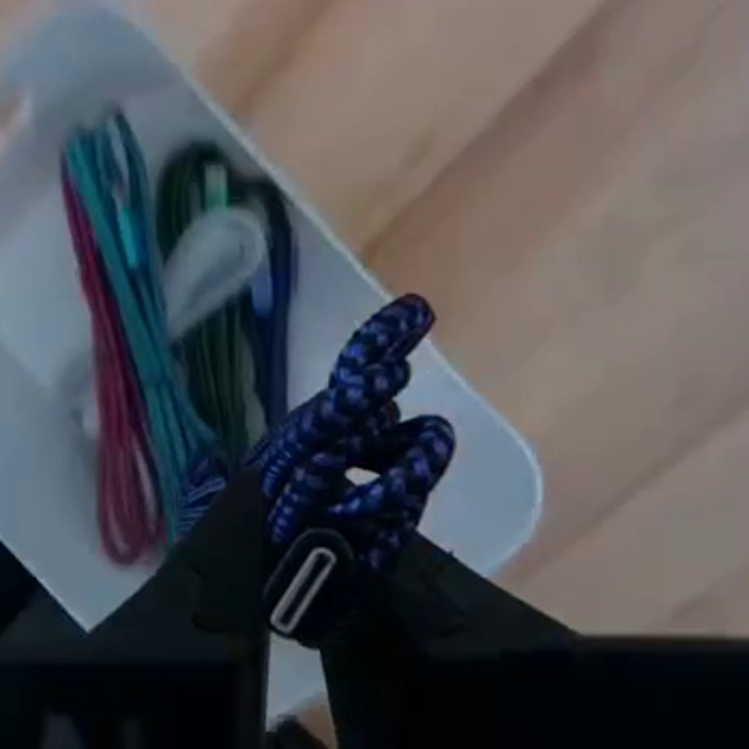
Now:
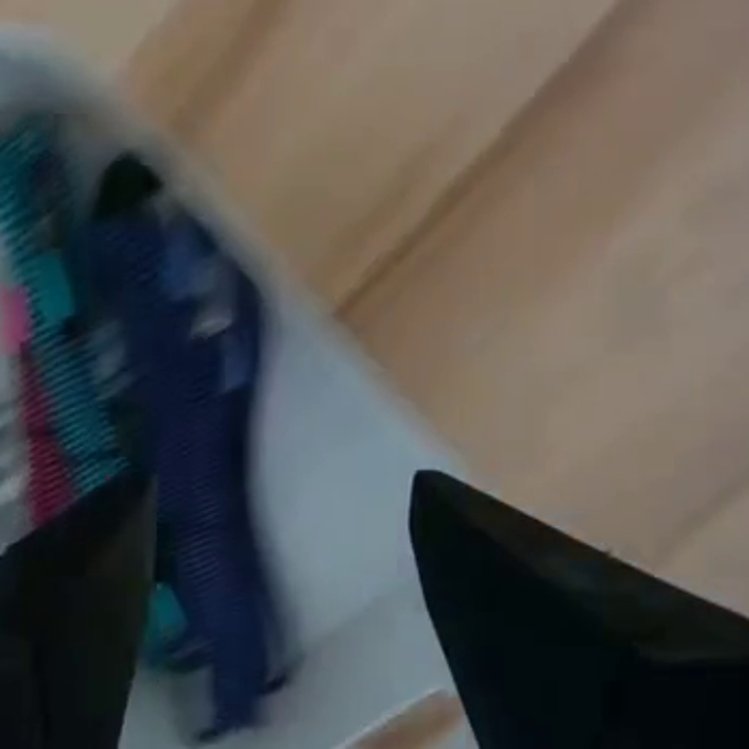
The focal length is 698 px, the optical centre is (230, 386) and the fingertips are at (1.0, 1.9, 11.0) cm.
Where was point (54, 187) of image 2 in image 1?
[135, 145]
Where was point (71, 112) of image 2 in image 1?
[146, 88]
